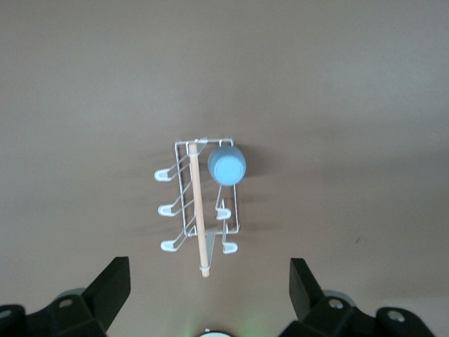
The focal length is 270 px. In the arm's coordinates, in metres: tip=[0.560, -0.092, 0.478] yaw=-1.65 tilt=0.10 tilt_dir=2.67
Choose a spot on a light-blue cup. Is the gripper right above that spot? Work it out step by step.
Light-blue cup: pixel (227, 163)
Where the gripper would land: (227, 174)
Gap right in the image: about 0.000 m
Gap up in the image: about 0.019 m
Image right, in the arm's axes = (cos(yaw), sin(yaw)) = (cos(-1.65), sin(-1.65)) = (-0.079, -0.997)
Image up, in the arm's axes = (-sin(yaw), cos(yaw)) = (0.997, -0.079)
Move = gap right * image right + gap up * image up = 0.000 * (-0.079, -0.997) + 0.019 * (0.997, -0.079) = (0.019, -0.002) m
Target = tip + move = (0.560, -0.092) + (0.019, -0.002) = (0.579, -0.094) m
Distance to move = sqrt(0.019^2 + (-0.002)^2) = 0.019 m
Lined up (within 0.02 m)? 0.019 < 0.02, so yes
